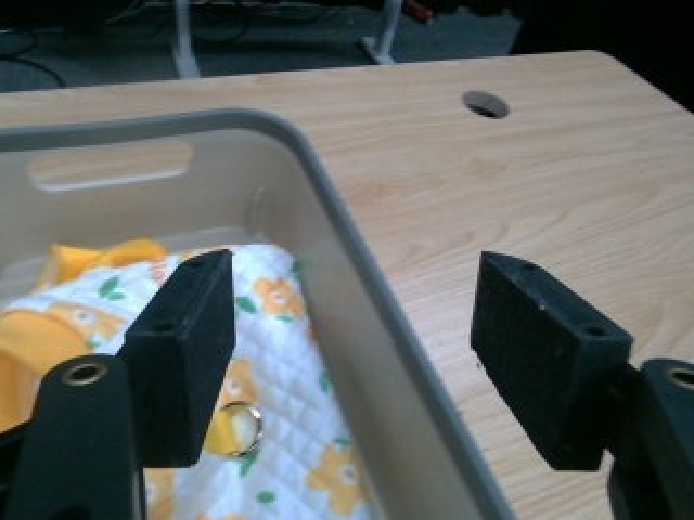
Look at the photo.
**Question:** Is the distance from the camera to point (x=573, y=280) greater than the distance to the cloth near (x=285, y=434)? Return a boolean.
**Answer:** true

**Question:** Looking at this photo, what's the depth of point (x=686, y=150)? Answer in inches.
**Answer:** 19.5 in

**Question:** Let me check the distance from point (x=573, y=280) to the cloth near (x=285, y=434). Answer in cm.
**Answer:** 24.4 cm

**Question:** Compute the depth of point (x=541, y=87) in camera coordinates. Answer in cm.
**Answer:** 52.3 cm

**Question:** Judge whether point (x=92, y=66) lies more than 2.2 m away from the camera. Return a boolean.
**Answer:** false

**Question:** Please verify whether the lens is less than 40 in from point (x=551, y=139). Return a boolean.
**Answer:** true

